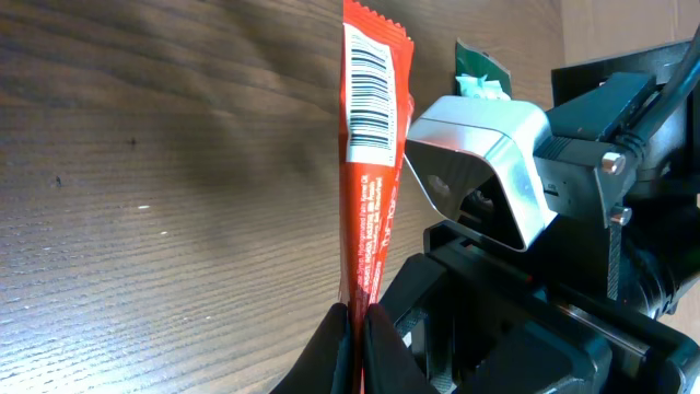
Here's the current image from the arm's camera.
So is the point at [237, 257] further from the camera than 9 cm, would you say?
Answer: yes
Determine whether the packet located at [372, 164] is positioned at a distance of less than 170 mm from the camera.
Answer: yes
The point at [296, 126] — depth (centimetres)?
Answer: 26.6 cm
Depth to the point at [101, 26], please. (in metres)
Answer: 0.183 m
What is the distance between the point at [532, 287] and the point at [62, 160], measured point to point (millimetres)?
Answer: 214 mm
